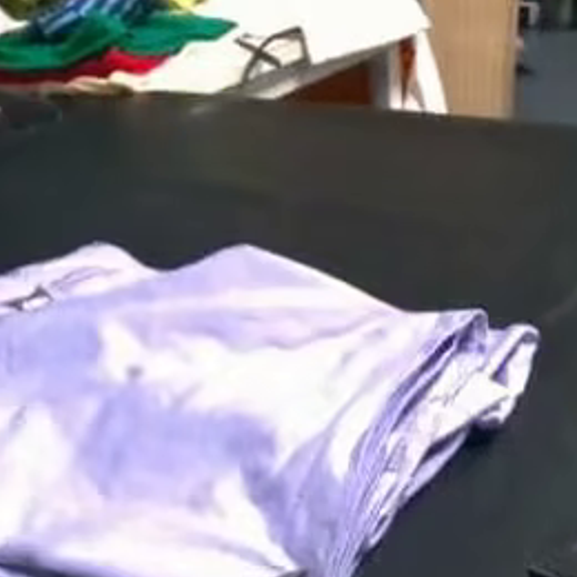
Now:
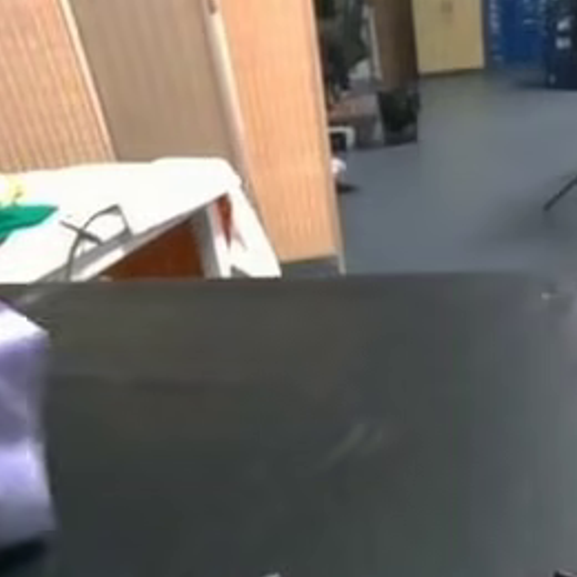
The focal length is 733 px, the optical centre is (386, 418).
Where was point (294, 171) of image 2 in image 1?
[473, 39]
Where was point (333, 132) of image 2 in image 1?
[521, 4]
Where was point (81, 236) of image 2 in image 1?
[257, 56]
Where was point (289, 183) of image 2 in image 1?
[466, 52]
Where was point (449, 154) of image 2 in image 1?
out of view
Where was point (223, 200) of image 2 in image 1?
[407, 45]
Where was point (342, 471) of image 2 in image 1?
[549, 337]
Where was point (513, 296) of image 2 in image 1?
out of view
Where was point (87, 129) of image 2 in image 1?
out of view
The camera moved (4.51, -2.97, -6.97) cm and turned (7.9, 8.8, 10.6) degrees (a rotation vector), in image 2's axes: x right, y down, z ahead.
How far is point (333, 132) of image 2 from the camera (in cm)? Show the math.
Match in image 1: (521, 4)
Lens distortion: small
With the camera's turn undone = (521, 4) rotated by (-7.9, -8.8, -10.6) degrees = (339, 125)
Shift in y = 125 - 132 = -7 px, too small to triangulate
Depth by eye: about 495.1 cm
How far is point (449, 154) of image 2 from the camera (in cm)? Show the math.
Match in image 1: out of view, so can't triangulate
Depth by eye: about 444.1 cm
